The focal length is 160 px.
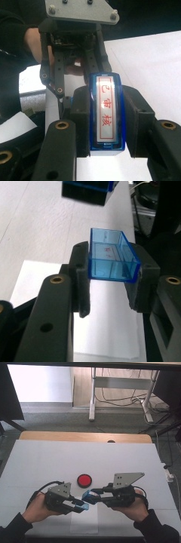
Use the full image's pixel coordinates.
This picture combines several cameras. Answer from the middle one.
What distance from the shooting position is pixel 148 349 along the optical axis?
18.5 cm

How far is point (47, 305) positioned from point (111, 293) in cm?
15.5

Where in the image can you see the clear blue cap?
(111, 258)

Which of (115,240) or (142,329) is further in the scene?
(142,329)

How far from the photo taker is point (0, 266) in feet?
0.700

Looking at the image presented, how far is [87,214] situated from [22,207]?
0.110 metres

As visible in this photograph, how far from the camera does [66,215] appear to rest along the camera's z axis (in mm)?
276

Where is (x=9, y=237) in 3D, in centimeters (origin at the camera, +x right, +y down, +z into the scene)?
(-11.7, -5.0, 23.9)

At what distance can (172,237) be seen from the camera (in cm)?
30.5

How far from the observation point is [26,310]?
73 mm

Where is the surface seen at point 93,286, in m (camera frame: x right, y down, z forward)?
(0.004, 0.019, 0.213)

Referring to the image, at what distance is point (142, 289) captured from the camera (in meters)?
0.088

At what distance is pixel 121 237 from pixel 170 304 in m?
0.074

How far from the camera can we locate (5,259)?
0.220 m

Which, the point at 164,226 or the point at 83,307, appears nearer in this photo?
the point at 83,307

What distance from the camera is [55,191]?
306mm

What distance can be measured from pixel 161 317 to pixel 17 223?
0.812ft

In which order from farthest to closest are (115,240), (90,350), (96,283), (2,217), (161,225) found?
(161,225), (2,217), (96,283), (90,350), (115,240)
